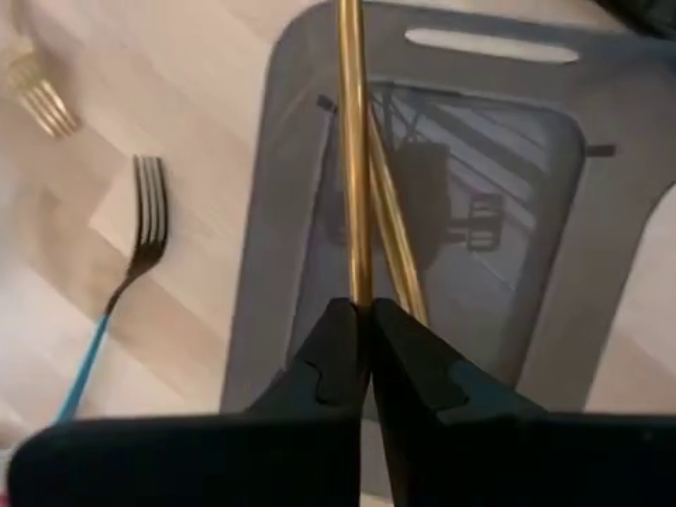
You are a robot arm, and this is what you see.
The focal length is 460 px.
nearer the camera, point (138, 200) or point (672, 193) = Point (672, 193)
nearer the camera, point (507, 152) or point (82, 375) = Point (507, 152)
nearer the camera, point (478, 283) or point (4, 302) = Point (478, 283)
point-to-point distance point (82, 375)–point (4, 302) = 68 millimeters
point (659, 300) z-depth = 220 millimeters
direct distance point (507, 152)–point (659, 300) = 99 millimeters
